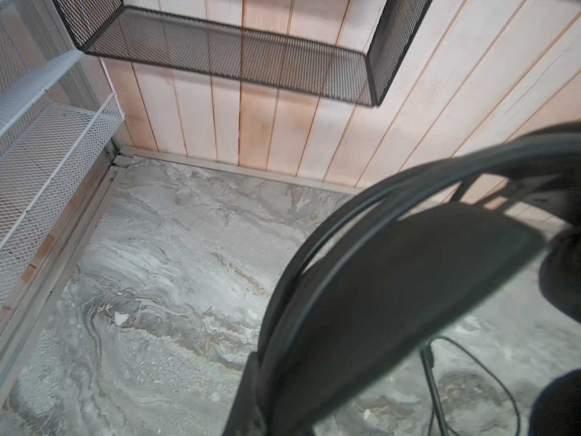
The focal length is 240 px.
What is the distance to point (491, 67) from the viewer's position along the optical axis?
39.6 cm

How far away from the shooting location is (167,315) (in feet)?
1.182

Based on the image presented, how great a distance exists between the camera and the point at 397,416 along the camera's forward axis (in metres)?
0.363

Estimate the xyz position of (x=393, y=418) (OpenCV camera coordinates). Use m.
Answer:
(0.145, 0.269, 0.360)

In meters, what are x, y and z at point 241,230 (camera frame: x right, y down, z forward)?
(-0.096, 0.024, 0.459)

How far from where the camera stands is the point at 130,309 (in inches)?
13.91

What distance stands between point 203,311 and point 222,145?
1.054ft

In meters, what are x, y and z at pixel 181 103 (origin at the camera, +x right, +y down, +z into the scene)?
(-0.207, -0.202, 0.447)

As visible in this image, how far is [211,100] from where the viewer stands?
44.3 cm

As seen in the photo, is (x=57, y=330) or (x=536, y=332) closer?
(x=57, y=330)

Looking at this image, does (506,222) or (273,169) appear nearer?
(506,222)

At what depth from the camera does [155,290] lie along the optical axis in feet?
1.226

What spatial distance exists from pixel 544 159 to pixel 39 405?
1.649 feet

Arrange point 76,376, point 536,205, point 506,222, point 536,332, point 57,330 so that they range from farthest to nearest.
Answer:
1. point 536,332
2. point 57,330
3. point 76,376
4. point 536,205
5. point 506,222

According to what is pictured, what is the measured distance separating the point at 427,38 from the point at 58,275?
654mm

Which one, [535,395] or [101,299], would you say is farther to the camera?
[535,395]

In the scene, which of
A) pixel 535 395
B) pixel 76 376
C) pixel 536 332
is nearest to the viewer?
pixel 76 376

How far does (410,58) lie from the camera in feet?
1.273

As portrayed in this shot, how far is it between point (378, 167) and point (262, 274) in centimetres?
33.0

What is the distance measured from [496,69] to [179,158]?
0.566m

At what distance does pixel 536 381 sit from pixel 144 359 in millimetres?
621

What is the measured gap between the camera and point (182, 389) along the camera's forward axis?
320 millimetres

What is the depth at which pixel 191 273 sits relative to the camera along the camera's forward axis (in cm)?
40.0
